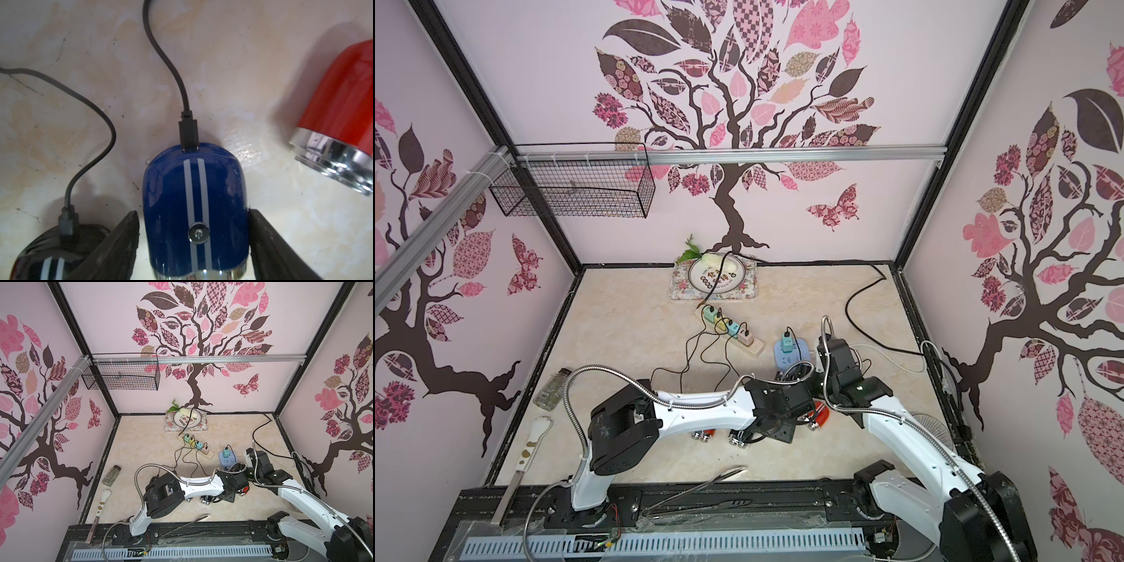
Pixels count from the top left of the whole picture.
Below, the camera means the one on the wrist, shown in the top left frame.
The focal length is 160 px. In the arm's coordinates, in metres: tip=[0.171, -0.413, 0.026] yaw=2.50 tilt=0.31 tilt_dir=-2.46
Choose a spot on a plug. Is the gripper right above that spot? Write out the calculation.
Plug: at (188, 135)
Where the gripper would land: (190, 221)
Error right in the image ≈ -0.002 m
Error up in the image ≈ 0.049 m
Image right, in the arm's axes = (cos(yaw), sin(yaw)) = (cos(2.50), sin(2.50)) = (-0.801, 0.598)
Image up, in the arm's axes = (-sin(yaw), cos(yaw)) = (-0.598, -0.801)
Move = error right × image right + error up × image up = -0.002 × (-0.801, 0.598) + 0.049 × (-0.598, -0.801) = (-0.028, -0.040) m
Goal = tip + move = (0.171, -0.413) + (-0.028, -0.040) = (0.143, -0.453) m
Distance to move = √((-0.028)² + (-0.040)²) = 0.049 m
Lined up (within 0.02 m)? 0.049 ≥ 0.02, so no
